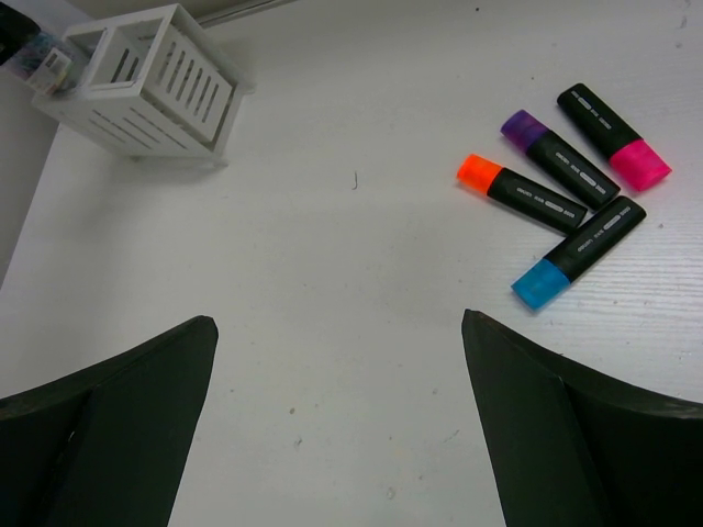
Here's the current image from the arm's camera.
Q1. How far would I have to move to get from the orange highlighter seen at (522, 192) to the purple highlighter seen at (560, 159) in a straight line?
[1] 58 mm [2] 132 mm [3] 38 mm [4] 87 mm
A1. [3]

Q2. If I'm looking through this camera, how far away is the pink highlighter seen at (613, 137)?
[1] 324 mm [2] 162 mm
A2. [1]

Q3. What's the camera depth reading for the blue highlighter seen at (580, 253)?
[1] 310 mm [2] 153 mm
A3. [1]

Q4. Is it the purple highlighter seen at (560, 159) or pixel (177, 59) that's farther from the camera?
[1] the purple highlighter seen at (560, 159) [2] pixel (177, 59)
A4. [2]

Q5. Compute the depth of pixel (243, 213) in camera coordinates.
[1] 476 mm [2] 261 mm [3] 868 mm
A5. [1]

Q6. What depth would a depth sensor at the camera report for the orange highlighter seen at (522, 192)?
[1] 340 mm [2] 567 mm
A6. [1]

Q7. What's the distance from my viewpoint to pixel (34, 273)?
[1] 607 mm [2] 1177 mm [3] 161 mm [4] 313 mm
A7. [1]

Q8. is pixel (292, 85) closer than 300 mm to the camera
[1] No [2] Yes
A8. [1]

